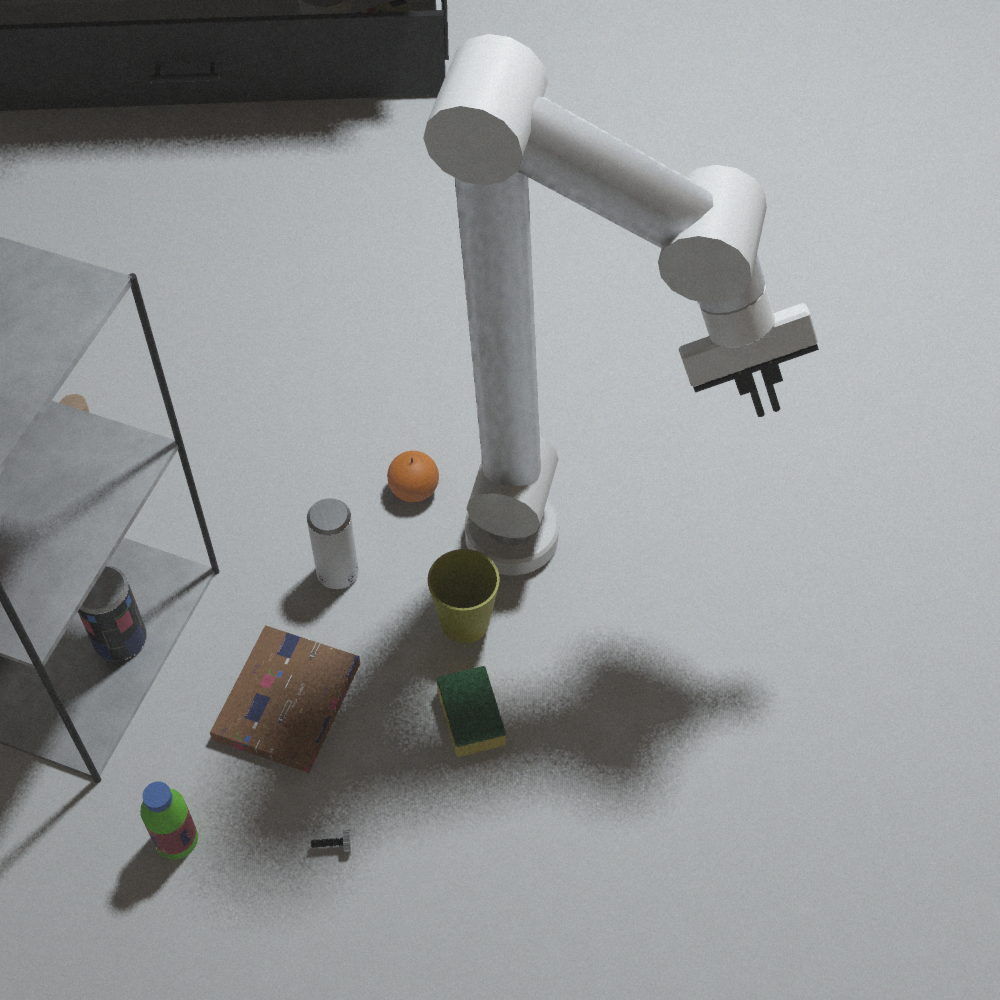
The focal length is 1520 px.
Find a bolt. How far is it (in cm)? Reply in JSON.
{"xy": [334, 842], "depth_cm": 172.0}
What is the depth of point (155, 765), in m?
1.788
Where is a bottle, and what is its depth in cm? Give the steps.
Position in the image: (168, 821)
Edge pixels: (147, 828), (188, 811)
Apparent size = sqrt((188 - 147)^2 + (828 - 811)^2) = 44 px
True size ≈ 4.7 cm
Depth = focal length * true size / apparent size = 1520 * 4.7 / 44 = 162.4 cm
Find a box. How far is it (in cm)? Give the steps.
Position in the image: (286, 698)
Edge pixels: (258, 755), (311, 641)
Apparent size = sqrt((311 - 258)^2 + (755 - 641)^2) = 126 px
True size ≈ 15.7 cm
Depth = focal length * true size / apparent size = 1520 * 15.7 / 126 = 189.4 cm
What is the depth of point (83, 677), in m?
1.843
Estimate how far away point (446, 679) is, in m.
1.814
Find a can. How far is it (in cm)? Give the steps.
Position in the image: (333, 543)
Edge pixels: (312, 547), (354, 540)
Apparent size = sqrt((354 - 312)^2 + (547 - 540)^2) = 43 px
True size ≈ 5.2 cm
Depth = focal length * true size / apparent size = 1520 * 5.2 / 43 = 183.8 cm
